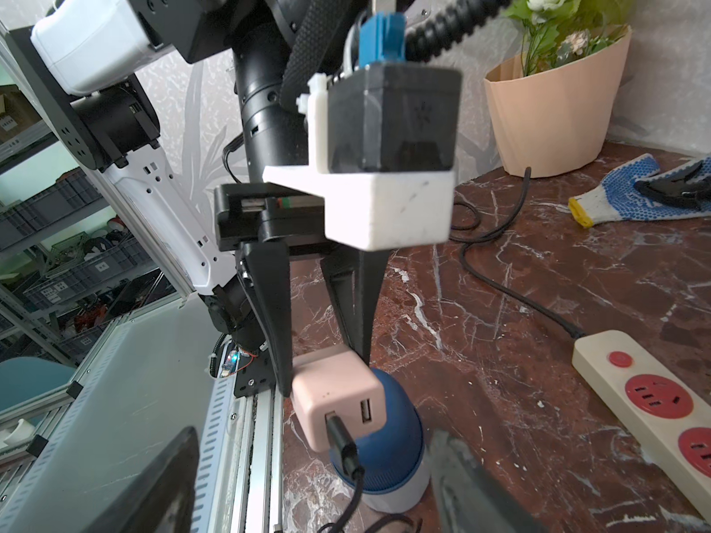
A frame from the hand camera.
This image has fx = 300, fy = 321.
After a quarter turn clockwise, is the power strip seen at [640, 383] below or above the pale USB charging adapter seen at [335, 383]?
Below.

If you guide a person sharing the camera's view toward the power strip seen at [640, 383] by clock directions, with 12 straight ahead, is it closer to 9 o'clock or 3 o'clock?
3 o'clock.

First claim: the pale USB charging adapter seen at [335, 383] is closer to the camera than the power strip seen at [640, 383]. Second claim: the power strip seen at [640, 383] is closer to the camera than the pale USB charging adapter seen at [335, 383]. Which should be rejected, the second claim or the first claim?
The second claim.

